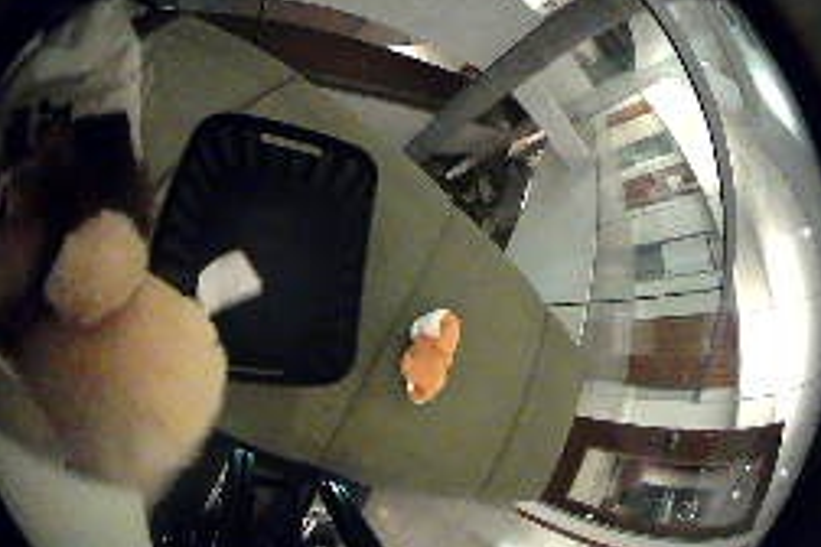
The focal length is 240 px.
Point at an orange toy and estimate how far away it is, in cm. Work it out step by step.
Position in the image: (431, 353)
Opposite edges: (412, 402), (445, 310)
Apparent size = √((445 − 412)² + (402 − 310)²) = 98 px
True size ≈ 21.5 cm
Distance from the camera = focal length × true size ÷ apparent size = 240 × 21.5 ÷ 98 = 52.7 cm
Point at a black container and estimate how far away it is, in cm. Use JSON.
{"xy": [268, 252], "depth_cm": 42.0}
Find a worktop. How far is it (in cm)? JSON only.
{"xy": [493, 333], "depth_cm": 68.5}
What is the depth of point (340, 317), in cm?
39.4
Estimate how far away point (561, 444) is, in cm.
88.6
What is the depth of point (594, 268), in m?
2.401
